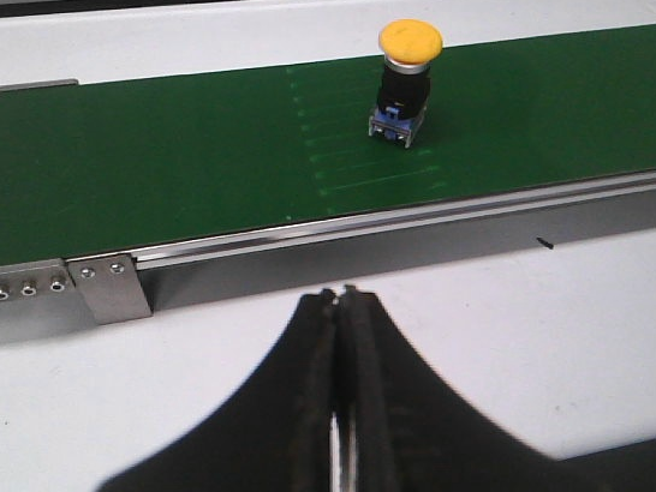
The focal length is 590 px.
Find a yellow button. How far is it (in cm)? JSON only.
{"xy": [410, 42], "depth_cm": 33.3}
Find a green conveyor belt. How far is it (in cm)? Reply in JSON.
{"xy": [67, 172], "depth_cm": 36.5}
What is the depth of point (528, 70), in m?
0.447
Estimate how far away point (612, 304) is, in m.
0.402
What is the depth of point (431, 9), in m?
0.620
